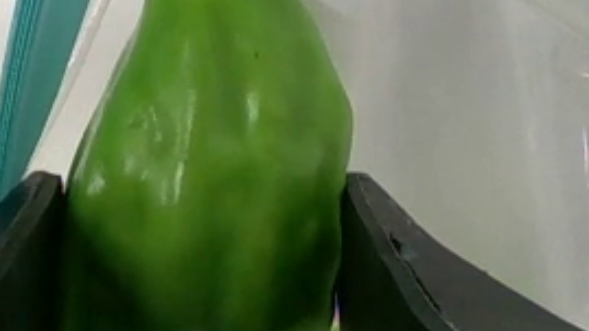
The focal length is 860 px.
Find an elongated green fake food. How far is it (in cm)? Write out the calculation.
Location: (202, 242)
Edges: (67, 238), (335, 265)
Apparent size = √((335 − 67)² + (265 − 238)²) = 269 px
Actual size ≈ 4.1 cm
Distance = focal length × actual size ÷ apparent size = 860 × 4.1 ÷ 269 = 13.1 cm
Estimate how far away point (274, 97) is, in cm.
12.6
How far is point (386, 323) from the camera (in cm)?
10.5
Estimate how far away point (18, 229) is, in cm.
11.4
